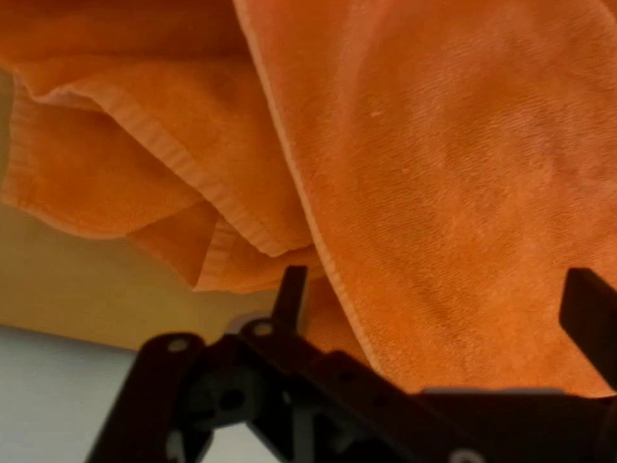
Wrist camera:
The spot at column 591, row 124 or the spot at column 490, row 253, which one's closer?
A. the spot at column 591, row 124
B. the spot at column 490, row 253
A. the spot at column 591, row 124
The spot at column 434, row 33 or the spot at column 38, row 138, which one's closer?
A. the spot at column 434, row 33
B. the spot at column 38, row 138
A. the spot at column 434, row 33
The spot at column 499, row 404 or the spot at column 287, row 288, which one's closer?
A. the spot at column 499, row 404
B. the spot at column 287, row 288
A. the spot at column 499, row 404
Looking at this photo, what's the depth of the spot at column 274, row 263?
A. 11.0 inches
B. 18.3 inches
A. 11.0 inches
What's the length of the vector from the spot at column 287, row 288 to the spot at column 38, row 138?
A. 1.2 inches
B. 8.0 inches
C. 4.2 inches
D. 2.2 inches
B. 8.0 inches
